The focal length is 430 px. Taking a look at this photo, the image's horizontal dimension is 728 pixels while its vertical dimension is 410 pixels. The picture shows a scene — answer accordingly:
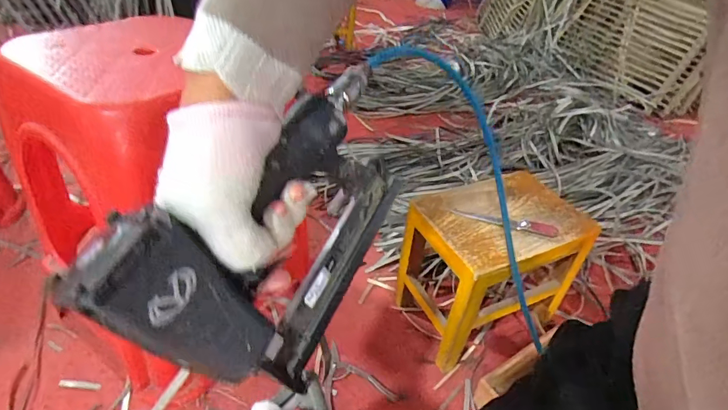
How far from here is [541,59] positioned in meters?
2.13

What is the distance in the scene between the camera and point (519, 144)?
1.35m

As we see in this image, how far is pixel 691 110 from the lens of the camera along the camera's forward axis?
6.134 ft

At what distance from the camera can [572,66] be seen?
213.3cm

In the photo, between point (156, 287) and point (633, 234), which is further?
point (633, 234)

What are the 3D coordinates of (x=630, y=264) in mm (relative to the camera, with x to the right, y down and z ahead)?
(678, 151, 1090)

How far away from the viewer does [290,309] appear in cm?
30.1

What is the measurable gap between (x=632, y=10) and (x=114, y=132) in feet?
7.82

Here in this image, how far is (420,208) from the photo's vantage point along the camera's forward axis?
0.78 m

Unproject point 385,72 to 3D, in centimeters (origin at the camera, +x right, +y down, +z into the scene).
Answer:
(9.5, -59.1, 190.7)

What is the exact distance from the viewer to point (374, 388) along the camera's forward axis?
774 millimetres

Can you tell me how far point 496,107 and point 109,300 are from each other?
5.517 ft

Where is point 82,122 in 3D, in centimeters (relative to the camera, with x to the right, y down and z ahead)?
(-32.8, -9.6, 49.9)

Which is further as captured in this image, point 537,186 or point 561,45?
point 561,45

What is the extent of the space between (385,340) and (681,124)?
5.728 ft

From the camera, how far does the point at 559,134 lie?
4.771 ft

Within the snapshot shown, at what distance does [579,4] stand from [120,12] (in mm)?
2081

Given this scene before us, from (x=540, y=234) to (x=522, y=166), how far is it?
25.96 inches

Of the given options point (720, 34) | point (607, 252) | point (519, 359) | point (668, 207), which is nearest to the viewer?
point (720, 34)

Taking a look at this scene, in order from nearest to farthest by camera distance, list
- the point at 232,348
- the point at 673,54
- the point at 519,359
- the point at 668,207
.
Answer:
the point at 232,348 < the point at 519,359 < the point at 668,207 < the point at 673,54

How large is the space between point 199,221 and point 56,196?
0.66 m

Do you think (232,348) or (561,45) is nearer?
(232,348)

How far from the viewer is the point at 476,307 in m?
0.73
